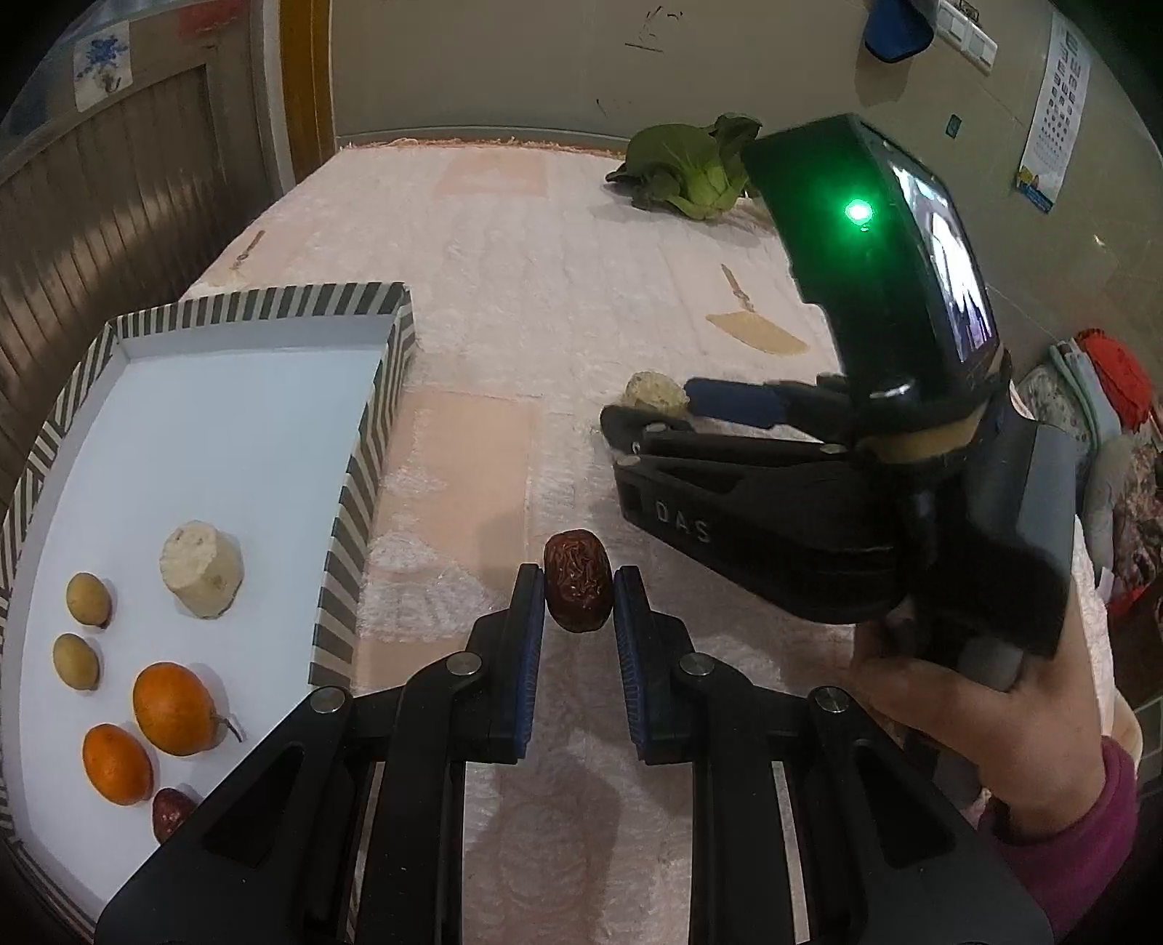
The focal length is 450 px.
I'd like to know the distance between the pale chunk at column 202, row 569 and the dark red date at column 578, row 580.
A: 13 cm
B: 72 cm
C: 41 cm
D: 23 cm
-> A
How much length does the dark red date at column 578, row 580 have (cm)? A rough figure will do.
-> 3 cm
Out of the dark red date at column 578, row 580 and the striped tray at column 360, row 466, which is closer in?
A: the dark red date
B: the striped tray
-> A
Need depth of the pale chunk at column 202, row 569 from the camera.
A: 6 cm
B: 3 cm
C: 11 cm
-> C
